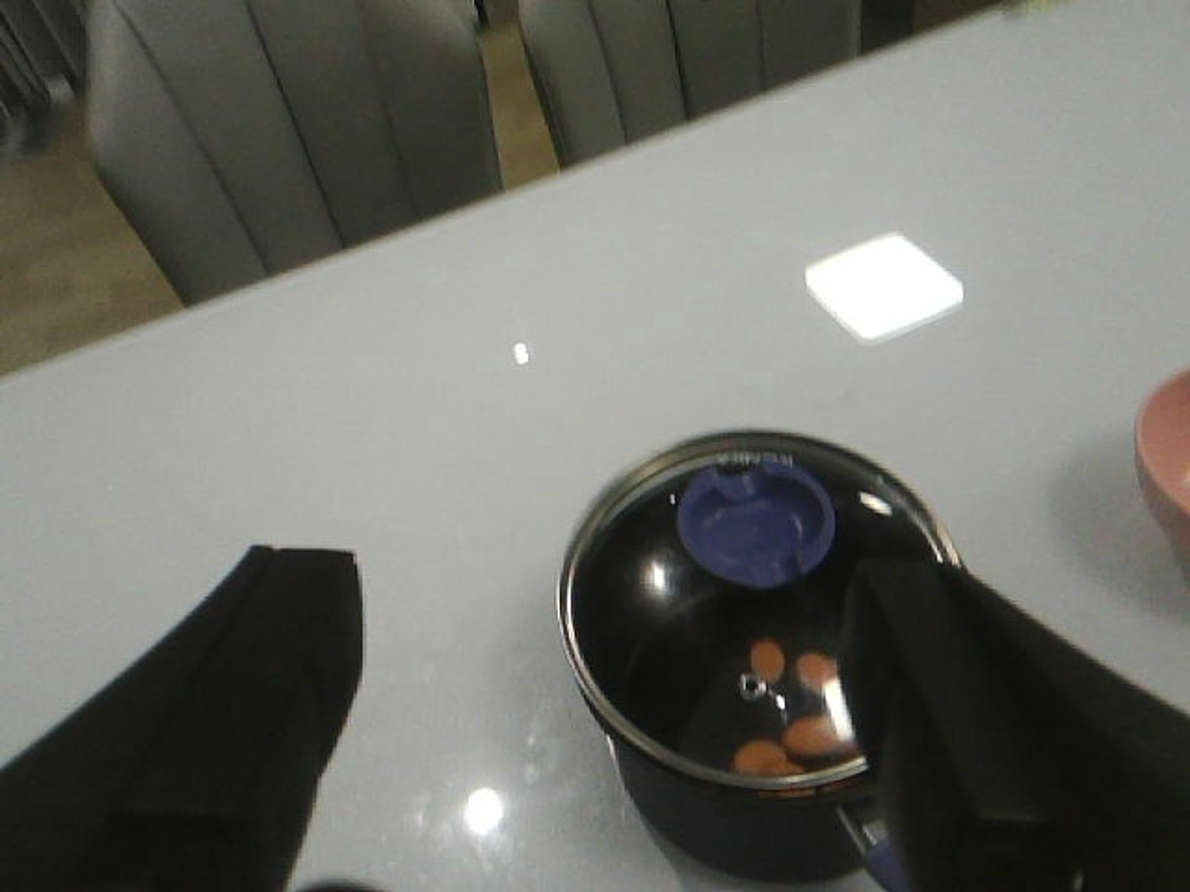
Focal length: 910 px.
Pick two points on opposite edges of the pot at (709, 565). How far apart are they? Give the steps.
Physical size ≈ 18.9 cm
Edge pixels: (670, 841), (802, 436)
Size in pixels = √((802 - 670)² + (841 - 436)²) = 426 px
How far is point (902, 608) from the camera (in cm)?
9.8
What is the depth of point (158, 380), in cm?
71.7
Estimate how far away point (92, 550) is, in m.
0.597
